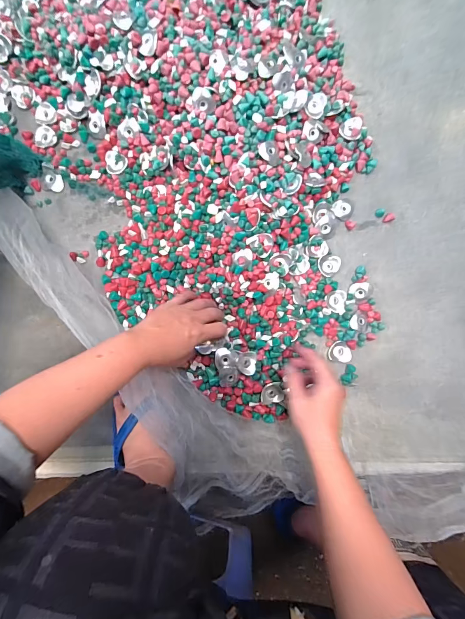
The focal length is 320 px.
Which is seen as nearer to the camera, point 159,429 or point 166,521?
point 166,521

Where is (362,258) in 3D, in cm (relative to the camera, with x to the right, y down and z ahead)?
(21.5, -8.3, 54.8)

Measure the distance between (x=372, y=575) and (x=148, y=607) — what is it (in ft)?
0.847

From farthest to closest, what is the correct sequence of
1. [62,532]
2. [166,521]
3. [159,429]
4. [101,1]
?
[101,1]
[159,429]
[166,521]
[62,532]

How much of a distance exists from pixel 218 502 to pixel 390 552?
15.30 inches

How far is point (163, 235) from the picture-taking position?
516mm

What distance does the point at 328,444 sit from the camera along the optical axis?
377 millimetres

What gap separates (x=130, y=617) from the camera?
5.54 inches

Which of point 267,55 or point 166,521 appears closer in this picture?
point 166,521

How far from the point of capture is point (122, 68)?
0.495m

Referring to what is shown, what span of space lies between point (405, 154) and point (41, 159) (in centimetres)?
59.3

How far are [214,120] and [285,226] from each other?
0.617 feet

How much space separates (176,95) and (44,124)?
0.730 feet

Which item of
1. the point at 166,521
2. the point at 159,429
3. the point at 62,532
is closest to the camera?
the point at 62,532

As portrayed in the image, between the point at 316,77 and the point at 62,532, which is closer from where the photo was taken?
the point at 62,532

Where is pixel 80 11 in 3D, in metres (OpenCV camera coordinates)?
(-0.229, -0.446, 0.499)

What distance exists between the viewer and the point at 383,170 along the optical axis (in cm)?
56.1

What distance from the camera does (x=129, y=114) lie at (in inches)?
20.05

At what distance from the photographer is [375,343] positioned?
0.544 meters

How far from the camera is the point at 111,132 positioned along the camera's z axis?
52.1cm

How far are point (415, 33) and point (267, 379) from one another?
0.619 m

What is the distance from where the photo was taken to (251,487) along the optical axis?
478 mm

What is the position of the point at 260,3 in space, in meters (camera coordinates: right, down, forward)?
(0.044, -0.483, 0.539)
